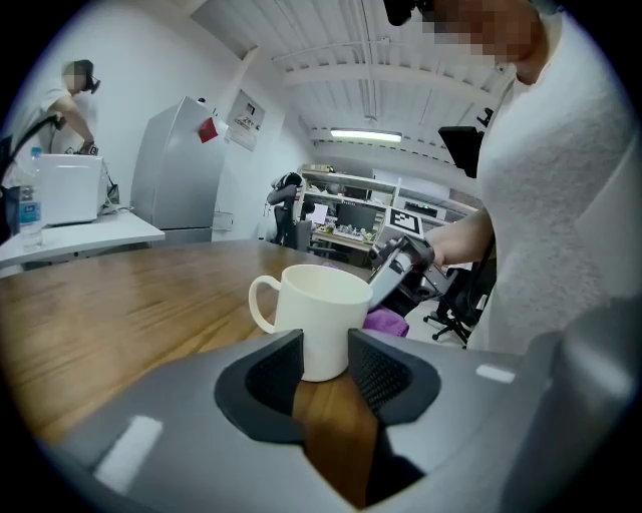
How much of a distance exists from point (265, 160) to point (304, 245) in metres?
1.514

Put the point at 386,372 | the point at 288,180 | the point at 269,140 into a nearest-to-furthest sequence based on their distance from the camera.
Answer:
1. the point at 386,372
2. the point at 288,180
3. the point at 269,140

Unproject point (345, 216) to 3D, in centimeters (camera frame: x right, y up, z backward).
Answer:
(35.8, 65.1, -247.1)

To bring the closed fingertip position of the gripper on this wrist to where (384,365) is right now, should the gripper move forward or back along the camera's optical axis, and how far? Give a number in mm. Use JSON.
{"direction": "back", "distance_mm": 39}

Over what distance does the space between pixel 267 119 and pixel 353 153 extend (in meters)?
2.226

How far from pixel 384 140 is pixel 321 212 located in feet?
7.082

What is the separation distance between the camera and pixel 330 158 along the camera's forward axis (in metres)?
3.352

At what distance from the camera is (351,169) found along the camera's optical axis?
3.536 m

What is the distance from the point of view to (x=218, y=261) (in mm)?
342

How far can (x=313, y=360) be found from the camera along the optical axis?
4.67 inches

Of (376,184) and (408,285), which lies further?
(376,184)

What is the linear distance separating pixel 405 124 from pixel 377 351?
11.146 feet

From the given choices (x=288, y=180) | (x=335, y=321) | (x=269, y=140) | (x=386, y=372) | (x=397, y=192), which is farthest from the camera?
(x=397, y=192)

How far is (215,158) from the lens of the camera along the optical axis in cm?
90.0

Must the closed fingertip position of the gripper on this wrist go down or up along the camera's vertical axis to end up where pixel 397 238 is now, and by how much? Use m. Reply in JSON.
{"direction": "up", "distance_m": 0.080}

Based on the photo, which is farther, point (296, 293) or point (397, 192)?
point (397, 192)

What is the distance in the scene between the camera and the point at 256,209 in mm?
2043

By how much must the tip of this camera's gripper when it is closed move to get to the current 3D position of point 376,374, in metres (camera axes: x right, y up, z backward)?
(0.024, -0.020, 0.034)

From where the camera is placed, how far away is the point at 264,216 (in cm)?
227.1

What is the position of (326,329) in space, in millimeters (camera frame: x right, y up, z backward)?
(2, -59, -113)

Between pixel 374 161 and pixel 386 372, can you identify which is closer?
pixel 386 372

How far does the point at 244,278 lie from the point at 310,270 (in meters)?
0.213

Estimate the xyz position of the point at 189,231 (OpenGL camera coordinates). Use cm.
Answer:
(-99.7, 17.6, -89.2)

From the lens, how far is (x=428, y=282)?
0.200 m

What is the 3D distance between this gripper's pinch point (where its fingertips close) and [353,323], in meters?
0.018

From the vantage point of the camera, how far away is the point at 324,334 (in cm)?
11.4

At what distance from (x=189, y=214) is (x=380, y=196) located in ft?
11.335
